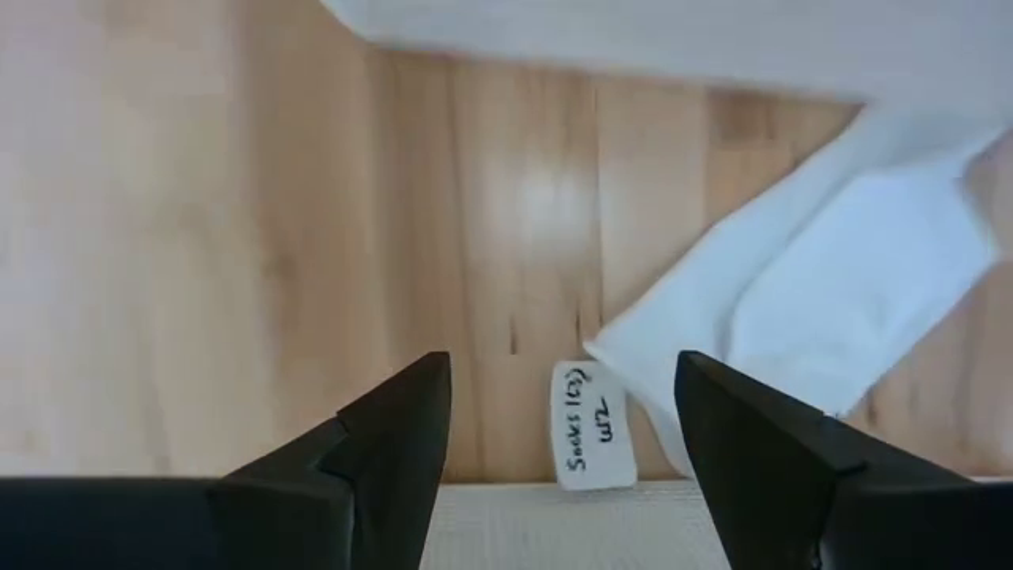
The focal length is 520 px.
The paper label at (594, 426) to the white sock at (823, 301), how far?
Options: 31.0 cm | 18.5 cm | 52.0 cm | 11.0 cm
11.0 cm
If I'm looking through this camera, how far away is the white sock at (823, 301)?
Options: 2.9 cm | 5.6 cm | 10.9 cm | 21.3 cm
21.3 cm
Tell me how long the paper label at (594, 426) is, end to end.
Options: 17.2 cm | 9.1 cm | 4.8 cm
4.8 cm
